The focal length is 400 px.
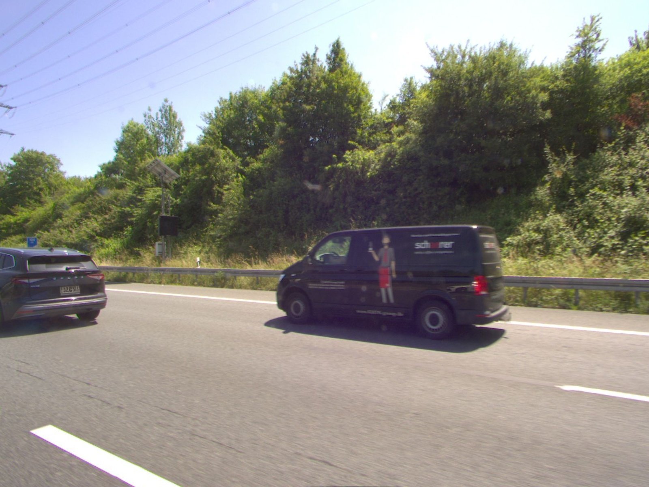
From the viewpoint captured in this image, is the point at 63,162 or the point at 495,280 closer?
the point at 495,280

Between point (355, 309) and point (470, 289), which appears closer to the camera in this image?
point (470, 289)

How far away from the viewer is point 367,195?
21222 millimetres

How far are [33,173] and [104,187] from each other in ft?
77.6

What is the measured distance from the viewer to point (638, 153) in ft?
50.4

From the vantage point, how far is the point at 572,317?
28.8 ft

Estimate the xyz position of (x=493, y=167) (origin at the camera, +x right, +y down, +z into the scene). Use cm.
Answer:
(824, -357, 1902)

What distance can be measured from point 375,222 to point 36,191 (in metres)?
50.2

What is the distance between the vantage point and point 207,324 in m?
8.46

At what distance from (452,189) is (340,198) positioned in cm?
590

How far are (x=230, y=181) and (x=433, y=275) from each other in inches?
931

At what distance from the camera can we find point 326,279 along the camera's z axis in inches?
314

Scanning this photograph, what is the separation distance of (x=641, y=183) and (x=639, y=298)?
559 cm

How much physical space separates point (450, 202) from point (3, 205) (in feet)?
185

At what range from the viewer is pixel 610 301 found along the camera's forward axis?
1005 cm

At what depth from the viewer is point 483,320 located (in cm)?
621

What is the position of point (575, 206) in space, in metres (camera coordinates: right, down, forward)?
(10.18, -1.44, 15.50)

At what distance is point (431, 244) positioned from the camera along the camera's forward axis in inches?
268

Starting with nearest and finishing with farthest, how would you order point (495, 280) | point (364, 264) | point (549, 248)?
point (495, 280), point (364, 264), point (549, 248)

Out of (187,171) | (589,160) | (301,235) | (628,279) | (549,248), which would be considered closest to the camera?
(628,279)

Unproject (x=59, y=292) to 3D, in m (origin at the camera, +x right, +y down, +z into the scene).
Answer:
(-5.19, 0.94, 8.19)

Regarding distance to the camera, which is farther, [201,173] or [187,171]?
[187,171]

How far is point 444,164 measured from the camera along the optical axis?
1824 centimetres
